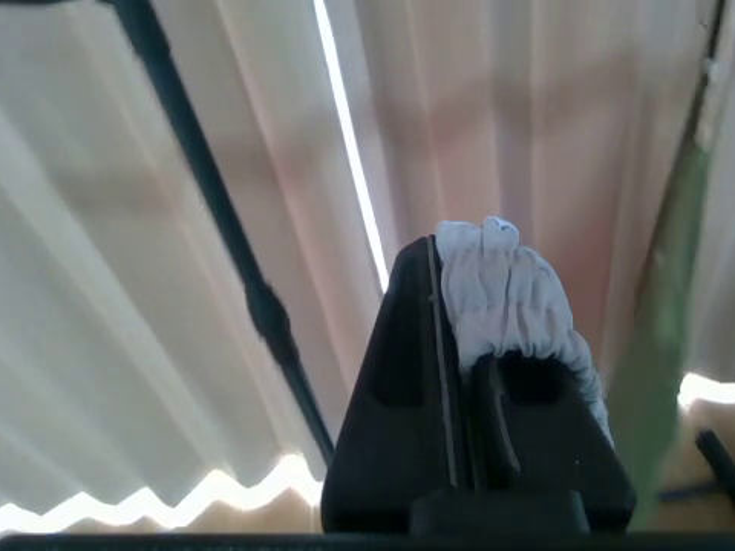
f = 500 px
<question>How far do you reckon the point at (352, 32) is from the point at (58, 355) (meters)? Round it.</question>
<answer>0.62 meters</answer>
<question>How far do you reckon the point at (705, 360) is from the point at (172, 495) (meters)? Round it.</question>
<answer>1.08 meters</answer>
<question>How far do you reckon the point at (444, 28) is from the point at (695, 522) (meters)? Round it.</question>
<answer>0.98 meters</answer>
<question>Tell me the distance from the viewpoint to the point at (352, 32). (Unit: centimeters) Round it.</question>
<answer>47 centimeters</answer>
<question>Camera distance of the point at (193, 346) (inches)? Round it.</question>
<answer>29 inches</answer>
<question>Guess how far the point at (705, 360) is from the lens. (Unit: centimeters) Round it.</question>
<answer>85 centimeters</answer>
